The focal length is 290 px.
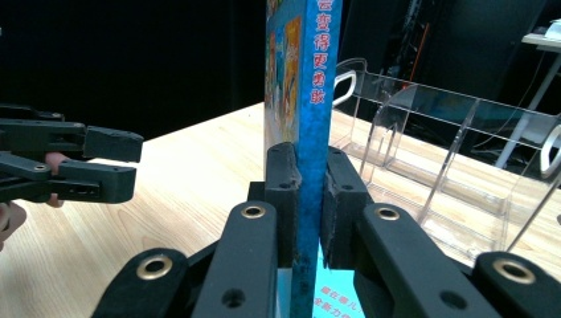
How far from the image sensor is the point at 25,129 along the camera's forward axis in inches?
7.51

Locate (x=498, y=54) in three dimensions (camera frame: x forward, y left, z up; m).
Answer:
(1.350, -1.034, 0.491)

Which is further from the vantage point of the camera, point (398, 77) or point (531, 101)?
point (398, 77)

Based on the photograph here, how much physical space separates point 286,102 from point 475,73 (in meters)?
1.761

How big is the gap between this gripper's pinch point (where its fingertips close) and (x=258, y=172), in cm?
30.3

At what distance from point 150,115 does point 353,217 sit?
1197mm

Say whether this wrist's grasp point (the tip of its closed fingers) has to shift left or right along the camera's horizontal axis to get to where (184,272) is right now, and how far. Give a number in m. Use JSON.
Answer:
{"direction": "left", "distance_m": 0.027}

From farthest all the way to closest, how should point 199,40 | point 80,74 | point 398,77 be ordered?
point 398,77 → point 199,40 → point 80,74

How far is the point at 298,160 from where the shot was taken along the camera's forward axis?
3.23 inches

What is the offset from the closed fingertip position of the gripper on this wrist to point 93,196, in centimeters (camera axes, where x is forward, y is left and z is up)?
(5.8, 12.0, -1.6)

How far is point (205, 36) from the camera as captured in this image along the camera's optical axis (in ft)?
3.822

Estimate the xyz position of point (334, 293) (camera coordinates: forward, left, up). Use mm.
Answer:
(214, -41, -101)

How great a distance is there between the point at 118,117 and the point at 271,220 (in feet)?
3.766

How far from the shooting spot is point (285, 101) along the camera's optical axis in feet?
0.355

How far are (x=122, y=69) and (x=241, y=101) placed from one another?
1.943 feet

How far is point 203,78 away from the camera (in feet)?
4.073

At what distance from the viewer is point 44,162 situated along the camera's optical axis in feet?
0.675

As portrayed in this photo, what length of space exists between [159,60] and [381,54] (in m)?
1.051

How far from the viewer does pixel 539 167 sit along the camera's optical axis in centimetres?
29.4

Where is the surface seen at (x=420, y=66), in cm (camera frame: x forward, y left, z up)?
(183.0, -89.8, 58.7)

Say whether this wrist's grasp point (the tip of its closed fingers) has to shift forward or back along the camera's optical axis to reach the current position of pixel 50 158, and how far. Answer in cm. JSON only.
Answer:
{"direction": "forward", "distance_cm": 9.1}

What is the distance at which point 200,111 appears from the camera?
1.309 m

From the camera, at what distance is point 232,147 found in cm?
46.9

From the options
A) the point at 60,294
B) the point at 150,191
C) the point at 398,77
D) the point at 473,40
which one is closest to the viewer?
the point at 60,294

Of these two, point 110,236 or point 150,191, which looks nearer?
point 110,236

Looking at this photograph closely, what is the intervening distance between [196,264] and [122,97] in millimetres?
1128

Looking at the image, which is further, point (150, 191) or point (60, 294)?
point (150, 191)
